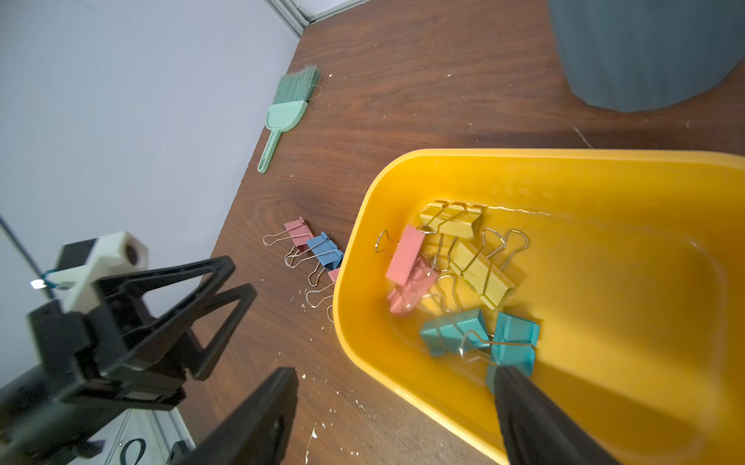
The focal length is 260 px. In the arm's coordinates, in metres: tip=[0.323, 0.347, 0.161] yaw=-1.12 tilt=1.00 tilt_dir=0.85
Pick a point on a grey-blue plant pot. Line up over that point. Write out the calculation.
Grey-blue plant pot: at (645, 54)
Spot straight below the gripper: (478, 372)
Offset right in the picture ≈ 0.130 m
Offset up in the picture ≈ 0.154 m
Picture right, in the arm's axes = (cos(yaw), sin(yaw)) = (cos(-1.12), sin(-1.12)) = (0.436, -0.900)
Picture up, in the arm's axes = (-sin(yaw), cos(yaw)) = (0.900, 0.436)
Move = offset right · picture right + offset up · picture up = 0.130 · (0.436, -0.900) + 0.154 · (0.900, 0.436) = (0.195, -0.050) m
Goal = tip + move = (0.323, 0.347) + (0.195, -0.050) = (0.518, 0.297) m
Length of the move = √(0.195² + (-0.050)²) = 0.201 m
Lined up before moving (within 0.02 m)? 0.201 ≥ 0.02, so no
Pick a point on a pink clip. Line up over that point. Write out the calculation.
Pink clip: at (412, 238)
Spot straight below the gripper: (478, 372)
Offset right in the picture ≈ -0.041 m
Offset up in the picture ≈ 0.106 m
Picture right, in the arm's axes = (cos(yaw), sin(yaw)) = (cos(-1.12), sin(-1.12)) = (0.436, -0.900)
Picture up, in the arm's axes = (-sin(yaw), cos(yaw)) = (0.900, 0.436)
Move = offset right · picture right + offset up · picture up = -0.041 · (0.436, -0.900) + 0.106 · (0.900, 0.436) = (0.078, 0.083) m
Goal = tip + move = (0.323, 0.347) + (0.078, 0.083) = (0.401, 0.430) m
Length of the move = √(0.078² + 0.083²) = 0.114 m
Lined up before moving (within 0.02 m)? 0.114 ≥ 0.02, so no
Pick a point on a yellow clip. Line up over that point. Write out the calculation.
Yellow clip: at (451, 218)
Spot straight below the gripper: (478, 372)
Offset right in the picture ≈ -0.003 m
Offset up in the picture ≈ 0.117 m
Picture right, in the arm's axes = (cos(yaw), sin(yaw)) = (cos(-1.12), sin(-1.12)) = (0.436, -0.900)
Picture up, in the arm's axes = (-sin(yaw), cos(yaw)) = (0.900, 0.436)
Move = offset right · picture right + offset up · picture up = -0.003 · (0.436, -0.900) + 0.117 · (0.900, 0.436) = (0.104, 0.054) m
Goal = tip + move = (0.323, 0.347) + (0.104, 0.054) = (0.427, 0.401) m
Length of the move = √(0.104² + 0.054²) = 0.117 m
Lined up before moving (within 0.02 m)? 0.117 ≥ 0.02, so no
